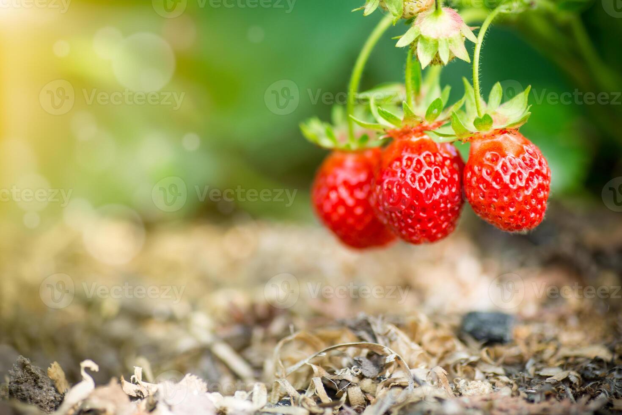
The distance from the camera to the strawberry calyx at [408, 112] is 22.2 cm.
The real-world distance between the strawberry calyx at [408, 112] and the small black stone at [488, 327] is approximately 7.4 cm.
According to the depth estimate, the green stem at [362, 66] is 24.2 cm from the camera.
